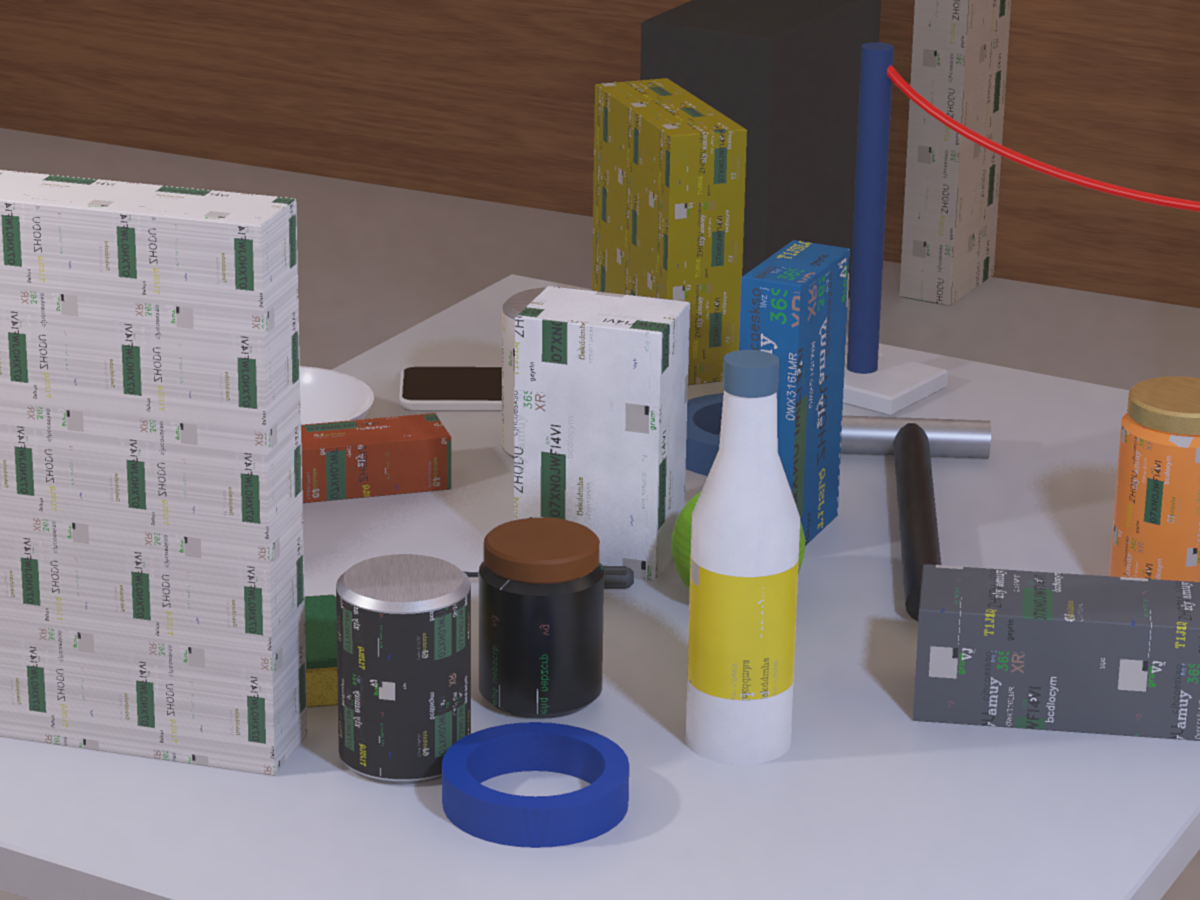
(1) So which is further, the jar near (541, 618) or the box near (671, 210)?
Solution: The box
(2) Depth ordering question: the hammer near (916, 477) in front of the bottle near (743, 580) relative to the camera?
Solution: No
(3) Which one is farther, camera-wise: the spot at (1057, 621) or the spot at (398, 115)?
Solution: The spot at (398, 115)
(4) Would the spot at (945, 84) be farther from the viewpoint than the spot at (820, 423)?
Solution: Yes
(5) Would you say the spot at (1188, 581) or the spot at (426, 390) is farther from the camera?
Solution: The spot at (426, 390)
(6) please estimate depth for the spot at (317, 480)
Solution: 211 cm
